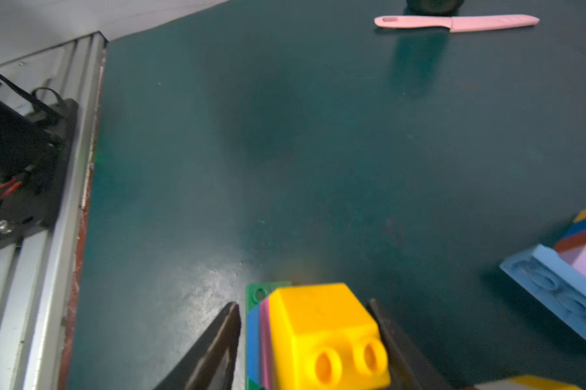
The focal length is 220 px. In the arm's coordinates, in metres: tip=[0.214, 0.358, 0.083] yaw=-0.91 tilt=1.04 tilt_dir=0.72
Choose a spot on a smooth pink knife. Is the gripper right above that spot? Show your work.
Smooth pink knife: at (455, 21)
Spot straight below the gripper: (306, 327)
Offset right in the image ~ 0.217 m
Offset up in the image ~ 0.347 m
Image right, in the arm's axes = (cos(yaw), sin(yaw)) = (cos(-0.91), sin(-0.91)) = (0.614, -0.790)
Image up, in the arm's axes = (-sin(yaw), cos(yaw)) = (0.790, 0.614)
Move = offset right * image right + offset up * image up = 0.217 * (0.614, -0.790) + 0.347 * (0.790, 0.614) = (0.407, 0.042) m
New position = tip + move = (0.214, 0.358) + (0.407, 0.042) = (0.621, 0.400) m
Distance to move = sqrt(0.407**2 + 0.042**2) = 0.409 m
Lined up (within 0.02 m)? 0.409 >= 0.02, so no
